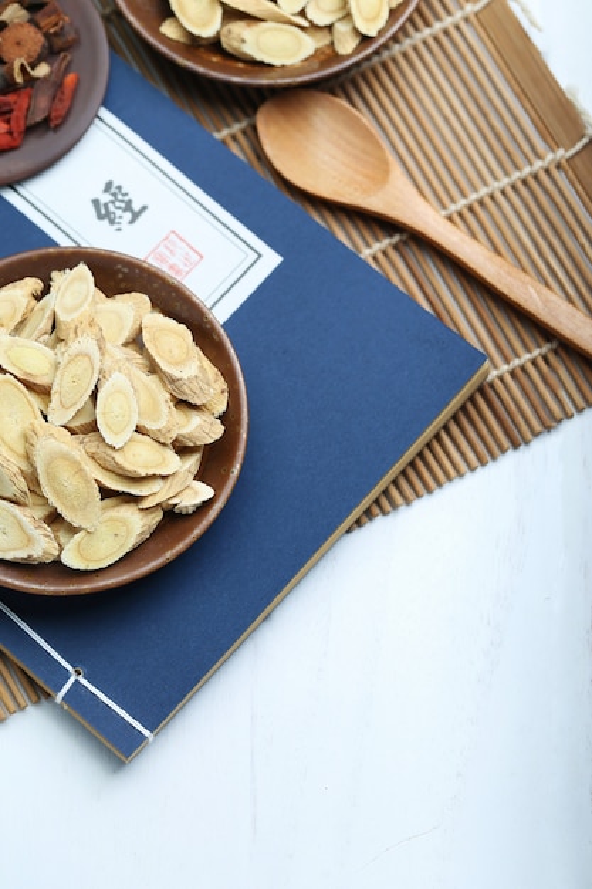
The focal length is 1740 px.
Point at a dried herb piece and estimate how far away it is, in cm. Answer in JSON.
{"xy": [63, 100], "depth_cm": 70.3}
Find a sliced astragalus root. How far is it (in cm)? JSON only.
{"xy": [111, 536], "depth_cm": 64.3}
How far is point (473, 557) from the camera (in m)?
0.726
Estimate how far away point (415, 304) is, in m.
0.716
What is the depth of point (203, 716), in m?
0.713
